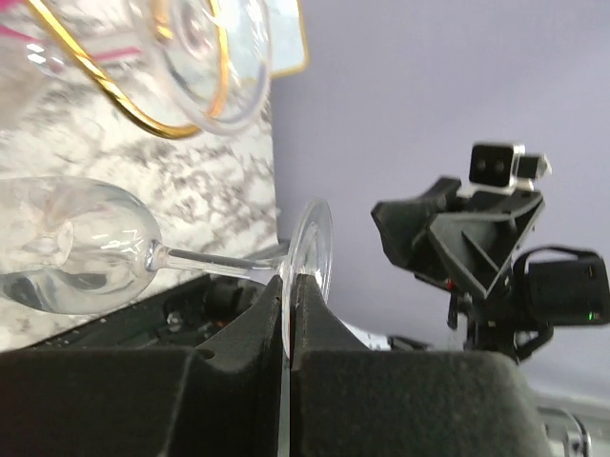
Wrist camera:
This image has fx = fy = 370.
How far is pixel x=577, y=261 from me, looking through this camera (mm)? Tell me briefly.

Approximately 329 millimeters.

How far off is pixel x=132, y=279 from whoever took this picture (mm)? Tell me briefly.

It's about 168 millimeters away.

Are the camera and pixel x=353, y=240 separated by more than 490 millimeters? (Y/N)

Y

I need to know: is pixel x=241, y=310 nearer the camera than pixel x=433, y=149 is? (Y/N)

Y

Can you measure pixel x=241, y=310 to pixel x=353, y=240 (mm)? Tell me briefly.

The distance is about 359 millimeters.

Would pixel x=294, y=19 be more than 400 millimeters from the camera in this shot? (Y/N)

Y

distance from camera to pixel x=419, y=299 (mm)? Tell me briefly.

It's 806 millimeters away.

